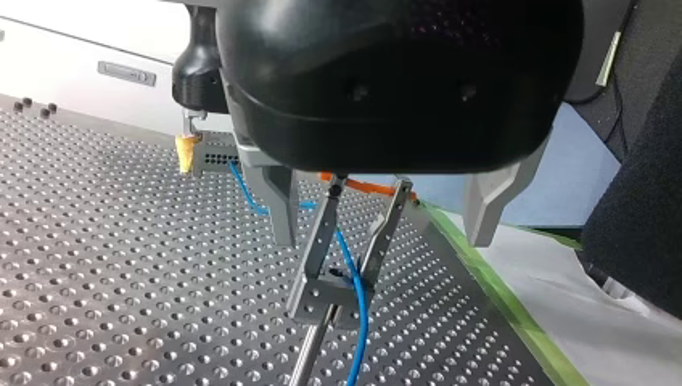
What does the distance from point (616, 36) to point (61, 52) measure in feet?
4.068

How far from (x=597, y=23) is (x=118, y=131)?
1.076m

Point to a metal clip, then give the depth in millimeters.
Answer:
(330, 293), 186 millimeters

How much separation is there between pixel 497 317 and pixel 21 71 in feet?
3.656

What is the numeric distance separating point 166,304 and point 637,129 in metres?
1.017

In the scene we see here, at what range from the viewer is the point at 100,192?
46.8cm

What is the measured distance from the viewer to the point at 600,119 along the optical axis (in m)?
1.127

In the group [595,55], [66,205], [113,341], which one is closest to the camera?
[113,341]

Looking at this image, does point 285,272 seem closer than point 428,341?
No

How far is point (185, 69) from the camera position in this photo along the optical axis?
0.329 m

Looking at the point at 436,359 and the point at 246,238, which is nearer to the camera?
the point at 436,359

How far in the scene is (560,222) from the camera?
905mm

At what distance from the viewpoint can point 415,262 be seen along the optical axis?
0.552 metres

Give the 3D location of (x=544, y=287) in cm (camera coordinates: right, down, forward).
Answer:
(25.2, 10.1, 62.5)

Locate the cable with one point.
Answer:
(362,320)

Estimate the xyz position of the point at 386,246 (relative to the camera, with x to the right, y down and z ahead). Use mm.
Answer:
(15, 15, 187)

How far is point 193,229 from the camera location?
45.8 centimetres

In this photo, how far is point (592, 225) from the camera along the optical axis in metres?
0.853

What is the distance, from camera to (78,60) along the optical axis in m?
1.079
